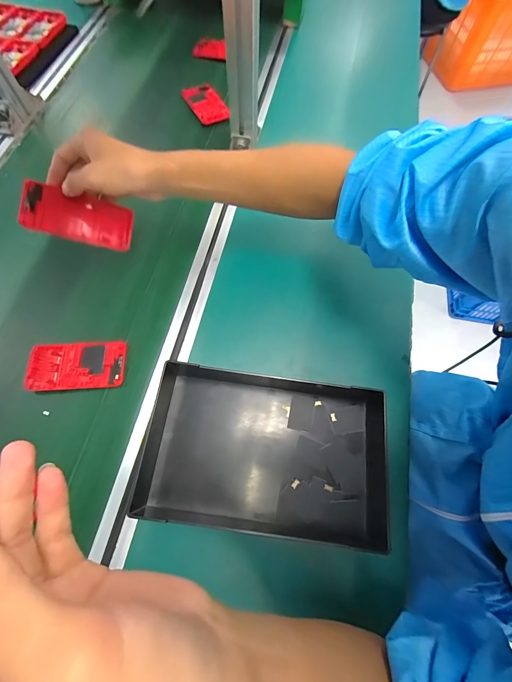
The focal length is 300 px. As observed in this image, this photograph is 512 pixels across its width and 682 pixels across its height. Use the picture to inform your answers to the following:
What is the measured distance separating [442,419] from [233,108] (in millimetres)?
575

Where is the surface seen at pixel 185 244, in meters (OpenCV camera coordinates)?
(-0.115, -0.156, 0.488)

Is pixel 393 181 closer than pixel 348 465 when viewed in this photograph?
Yes

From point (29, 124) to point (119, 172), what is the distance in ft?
1.47

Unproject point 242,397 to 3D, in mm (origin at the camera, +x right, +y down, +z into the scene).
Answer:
(-16, 71, 381)

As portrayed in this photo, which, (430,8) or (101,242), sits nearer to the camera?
(101,242)

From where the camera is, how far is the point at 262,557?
13.31 inches

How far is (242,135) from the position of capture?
1.711 feet

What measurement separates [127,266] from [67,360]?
7.67 inches

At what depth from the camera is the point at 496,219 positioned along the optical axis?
22.4 cm

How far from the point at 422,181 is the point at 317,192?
133 mm

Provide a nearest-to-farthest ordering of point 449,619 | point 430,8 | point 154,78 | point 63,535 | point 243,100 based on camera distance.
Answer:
1. point 63,535
2. point 449,619
3. point 243,100
4. point 154,78
5. point 430,8

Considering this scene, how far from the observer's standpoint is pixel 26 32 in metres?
0.68

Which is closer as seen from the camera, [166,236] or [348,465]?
[348,465]

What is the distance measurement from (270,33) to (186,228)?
21.19 inches

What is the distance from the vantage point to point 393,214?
0.29 meters

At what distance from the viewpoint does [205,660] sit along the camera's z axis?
121 mm

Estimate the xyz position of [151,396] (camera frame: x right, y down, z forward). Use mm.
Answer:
(-146, 78, 422)

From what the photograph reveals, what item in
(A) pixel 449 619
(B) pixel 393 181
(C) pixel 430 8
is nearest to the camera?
(B) pixel 393 181

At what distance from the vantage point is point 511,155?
216 millimetres

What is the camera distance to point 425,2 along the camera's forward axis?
3.914ft

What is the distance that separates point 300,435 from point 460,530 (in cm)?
21.5

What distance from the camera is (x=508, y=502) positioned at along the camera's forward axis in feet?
0.83
